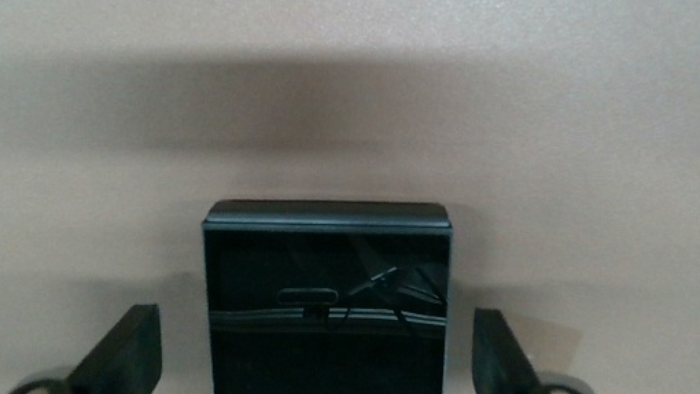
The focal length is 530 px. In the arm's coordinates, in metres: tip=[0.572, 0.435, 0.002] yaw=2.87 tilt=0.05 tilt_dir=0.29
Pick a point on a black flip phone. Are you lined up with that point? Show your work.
Black flip phone: at (324, 321)
Where the gripper would land: (321, 319)
Error right in the image ~ 0.002 m
Error up in the image ~ 0.006 m
Image right, in the arm's axes = (cos(yaw), sin(yaw)) = (cos(2.87), sin(2.87)) = (-0.963, 0.268)
Image up, in the arm's axes = (-sin(yaw), cos(yaw)) = (-0.268, -0.963)
Move = error right * image right + error up * image up = 0.002 * (-0.963, 0.268) + 0.006 * (-0.268, -0.963) = (-0.004, -0.005) m
Goal = tip + move = (0.572, 0.435) + (-0.004, -0.005) = (0.568, 0.430) m
Distance to move = sqrt((-0.004)**2 + (-0.005)**2) = 0.006 m
Lined up (within 0.02 m)? 0.006 < 0.02, so yes
